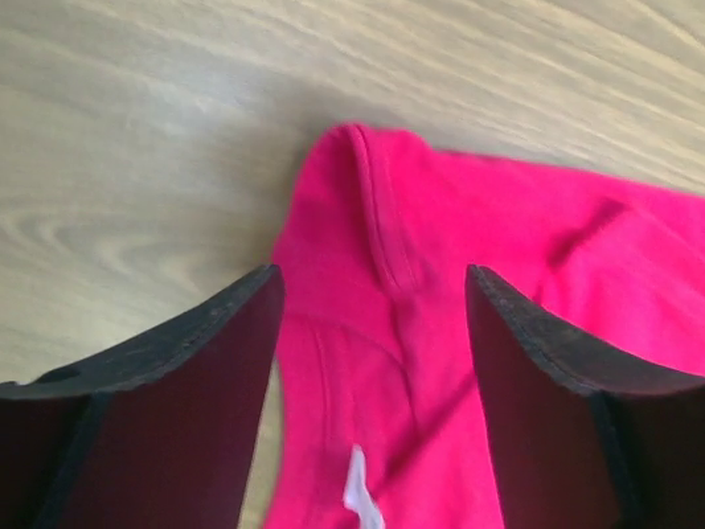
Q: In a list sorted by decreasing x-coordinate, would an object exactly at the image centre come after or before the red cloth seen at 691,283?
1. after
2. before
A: 1
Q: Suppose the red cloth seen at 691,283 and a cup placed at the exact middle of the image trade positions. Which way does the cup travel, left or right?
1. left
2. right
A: 2
